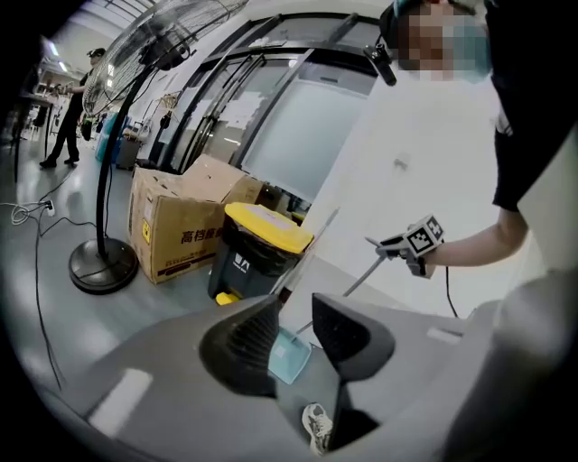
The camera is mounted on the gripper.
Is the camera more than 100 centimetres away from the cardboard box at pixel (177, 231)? no
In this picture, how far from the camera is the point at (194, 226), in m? 0.627 metres
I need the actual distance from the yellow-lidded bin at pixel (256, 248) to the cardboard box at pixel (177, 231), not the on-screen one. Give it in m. 0.423 metres
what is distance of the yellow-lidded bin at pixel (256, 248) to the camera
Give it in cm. 48.0 centimetres
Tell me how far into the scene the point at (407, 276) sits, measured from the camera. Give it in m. 0.686 metres
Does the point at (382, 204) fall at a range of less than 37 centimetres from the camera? no
